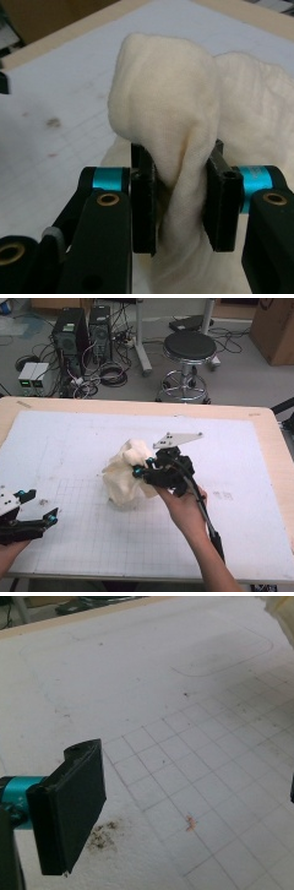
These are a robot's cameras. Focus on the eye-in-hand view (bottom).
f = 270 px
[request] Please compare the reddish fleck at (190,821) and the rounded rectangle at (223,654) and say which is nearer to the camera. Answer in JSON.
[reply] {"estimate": "reddish fleck"}
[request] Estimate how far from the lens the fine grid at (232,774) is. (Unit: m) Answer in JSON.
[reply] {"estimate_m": 0.192}
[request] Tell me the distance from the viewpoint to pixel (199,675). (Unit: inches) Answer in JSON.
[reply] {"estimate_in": 11.3}
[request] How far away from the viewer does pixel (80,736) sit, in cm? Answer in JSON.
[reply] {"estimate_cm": 23.3}
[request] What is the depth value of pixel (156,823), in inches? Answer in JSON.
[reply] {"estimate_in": 6.7}
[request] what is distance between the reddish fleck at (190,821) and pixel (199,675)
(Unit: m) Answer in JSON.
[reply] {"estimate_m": 0.175}
